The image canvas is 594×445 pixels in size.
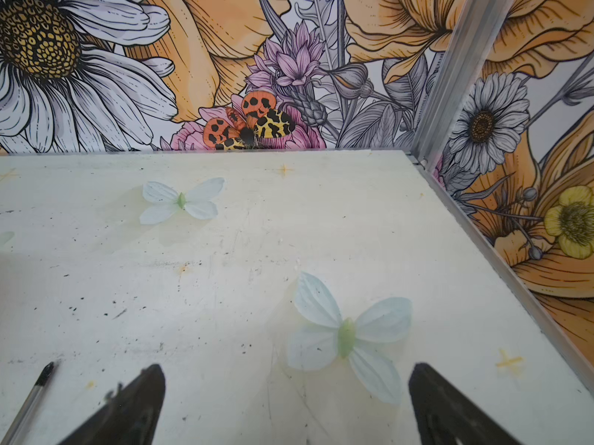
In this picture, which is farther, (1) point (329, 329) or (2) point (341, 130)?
(2) point (341, 130)

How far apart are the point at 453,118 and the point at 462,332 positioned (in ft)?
1.07

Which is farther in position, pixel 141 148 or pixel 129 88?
pixel 141 148

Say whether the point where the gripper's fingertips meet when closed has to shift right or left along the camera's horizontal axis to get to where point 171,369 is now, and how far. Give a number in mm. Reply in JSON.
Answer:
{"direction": "left", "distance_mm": 89}

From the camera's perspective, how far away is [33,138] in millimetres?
384

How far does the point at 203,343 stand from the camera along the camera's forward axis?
0.19 metres

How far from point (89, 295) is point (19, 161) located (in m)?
0.32

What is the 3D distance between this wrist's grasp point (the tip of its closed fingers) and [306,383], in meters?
0.10

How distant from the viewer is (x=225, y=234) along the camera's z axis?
27.3 centimetres

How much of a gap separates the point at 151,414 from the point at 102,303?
0.570ft

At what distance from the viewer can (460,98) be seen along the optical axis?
0.39m

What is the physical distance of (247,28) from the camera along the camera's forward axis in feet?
1.12

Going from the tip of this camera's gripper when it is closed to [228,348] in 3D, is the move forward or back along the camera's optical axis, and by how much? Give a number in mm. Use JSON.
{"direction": "forward", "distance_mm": 95}

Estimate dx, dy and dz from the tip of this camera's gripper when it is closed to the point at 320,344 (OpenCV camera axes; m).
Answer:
(0.020, 0.037, 0.101)

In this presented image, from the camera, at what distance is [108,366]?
17.4 cm

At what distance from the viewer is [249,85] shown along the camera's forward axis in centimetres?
38.3

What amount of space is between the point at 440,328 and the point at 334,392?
0.10m

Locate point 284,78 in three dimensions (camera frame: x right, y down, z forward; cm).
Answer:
(-1.9, -20.3, 38.2)

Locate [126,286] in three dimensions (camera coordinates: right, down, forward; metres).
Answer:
(-0.156, 0.054, 0.221)

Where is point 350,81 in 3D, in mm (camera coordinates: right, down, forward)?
(82, -204, 395)

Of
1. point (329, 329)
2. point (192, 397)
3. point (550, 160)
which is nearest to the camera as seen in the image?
point (192, 397)

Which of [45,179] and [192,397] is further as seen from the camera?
[45,179]

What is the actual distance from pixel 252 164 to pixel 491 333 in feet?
1.08

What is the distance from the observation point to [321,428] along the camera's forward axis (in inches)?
6.18

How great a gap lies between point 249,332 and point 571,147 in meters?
0.35

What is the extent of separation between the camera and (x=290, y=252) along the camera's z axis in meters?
0.26

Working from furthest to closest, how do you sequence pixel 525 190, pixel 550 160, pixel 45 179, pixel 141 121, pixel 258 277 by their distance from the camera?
pixel 141 121 > pixel 45 179 > pixel 525 190 > pixel 550 160 > pixel 258 277
